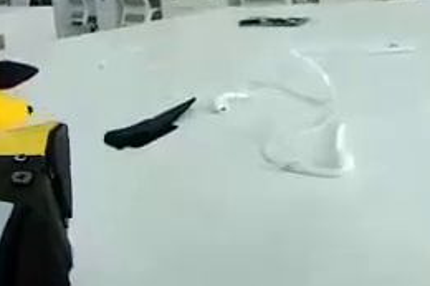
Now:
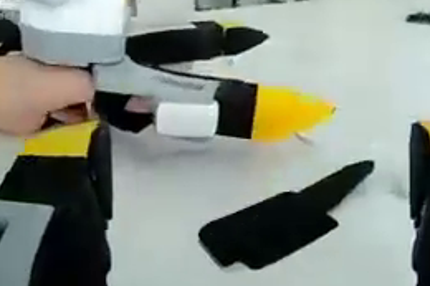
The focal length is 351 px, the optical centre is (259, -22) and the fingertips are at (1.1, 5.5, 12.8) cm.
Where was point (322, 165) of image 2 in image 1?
[167, 106]
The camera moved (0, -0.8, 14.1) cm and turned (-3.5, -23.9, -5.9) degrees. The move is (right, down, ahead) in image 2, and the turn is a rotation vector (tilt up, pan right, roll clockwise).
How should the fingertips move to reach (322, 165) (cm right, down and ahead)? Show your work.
Same point in image 1: (167, 106)
Lens distortion: too large to triangulate
Depth by eye ~ 17.4 cm
Right of the camera ~ 3.5 cm
Down from the camera ~ 10.5 cm
From the fingertips = (right, down, depth) - fingertips = (3.5, 10.5, 17.4) - (1.1, 5.5, 12.8) = (2.4, 5.0, 4.6) cm
If I closed now, would that point be between the fingertips? no
